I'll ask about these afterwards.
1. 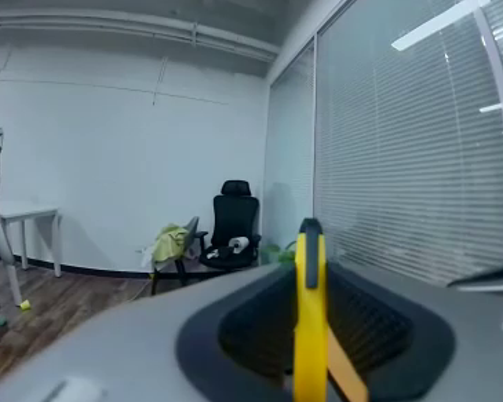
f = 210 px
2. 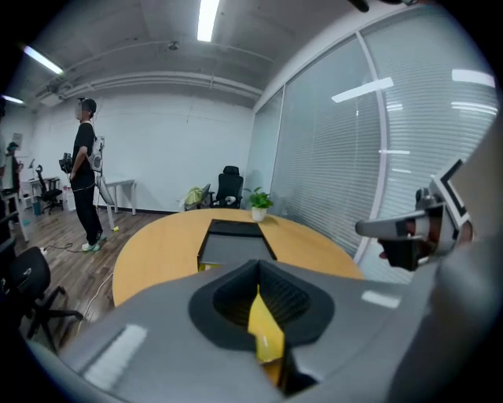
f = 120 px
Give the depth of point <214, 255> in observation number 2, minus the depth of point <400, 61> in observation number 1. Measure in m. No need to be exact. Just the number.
-0.3
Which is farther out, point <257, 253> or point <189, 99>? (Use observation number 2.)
point <189, 99>
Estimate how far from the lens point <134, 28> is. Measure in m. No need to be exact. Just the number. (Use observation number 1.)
1.7
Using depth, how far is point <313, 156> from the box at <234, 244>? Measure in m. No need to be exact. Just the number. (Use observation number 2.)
0.9
